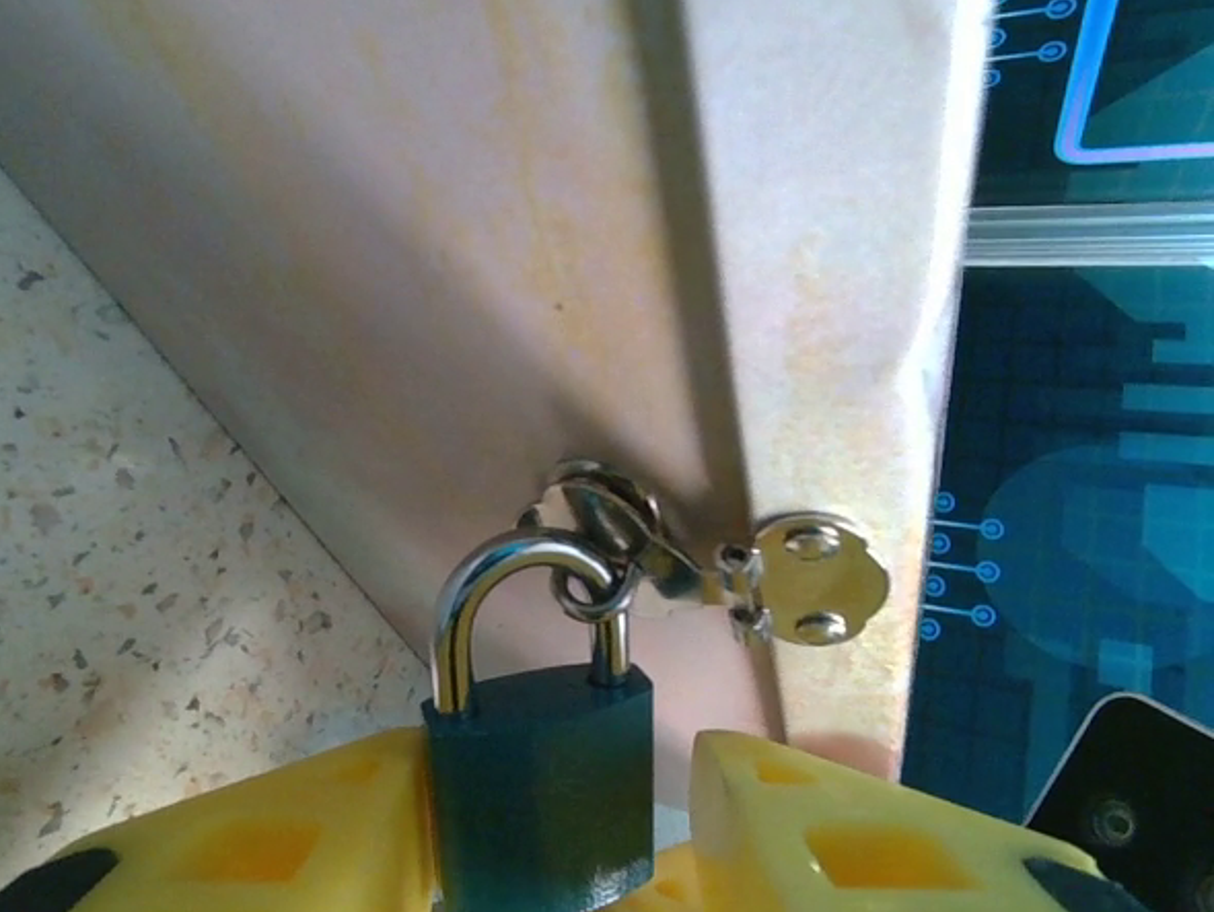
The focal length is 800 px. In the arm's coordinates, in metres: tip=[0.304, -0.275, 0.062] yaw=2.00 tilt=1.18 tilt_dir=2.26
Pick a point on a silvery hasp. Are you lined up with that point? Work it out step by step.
Silvery hasp: at (803, 577)
Going straight down, the gripper lands at: (566, 770)
Error right in the image ≈ -0.002 m
Error up in the image ≈ 0.029 m
Image right, in the arm's axes = (cos(yaw), sin(yaw)) = (cos(2.00), sin(2.00)) = (-0.416, 0.909)
Image up, in the arm's axes = (-sin(yaw), cos(yaw)) = (-0.909, -0.416)
Move = error right × image right + error up × image up = -0.002 × (-0.416, 0.909) + 0.029 × (-0.909, -0.416) = (-0.026, -0.014) m
New position = tip + move = (0.304, -0.275) + (-0.026, -0.014) = (0.278, -0.289) m
Length of the move = √((-0.026)² + (-0.014)²) = 0.030 m
Lined up (within 0.02 m)? 0.030 ≥ 0.02, so no
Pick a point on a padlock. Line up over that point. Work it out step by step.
Padlock: at (536, 787)
Going straight down, the gripper lands at: (566, 770)
Error right in the image ≈ -0.010 m
Error up in the image ≈ 0.005 m (measured parallel to the ground, though from here the point appears below the landing spot)
Image right, in the arm's axes = (cos(yaw), sin(yaw)) = (cos(2.00), sin(2.00)) = (-0.416, 0.909)
Image up, in the arm's axes = (-sin(yaw), cos(yaw)) = (-0.909, -0.416)
Move = error right × image right + error up × image up = -0.010 × (-0.416, 0.909) + 0.005 × (-0.909, -0.416) = (0.000, -0.011) m
New position = tip + move = (0.304, -0.275) + (0.000, -0.011) = (0.304, -0.286) m
Length of the move = √(0.000² + (-0.011)²) = 0.011 m
Lined up to begin with (within 0.02 m)? 0.011 < 0.02, so yes
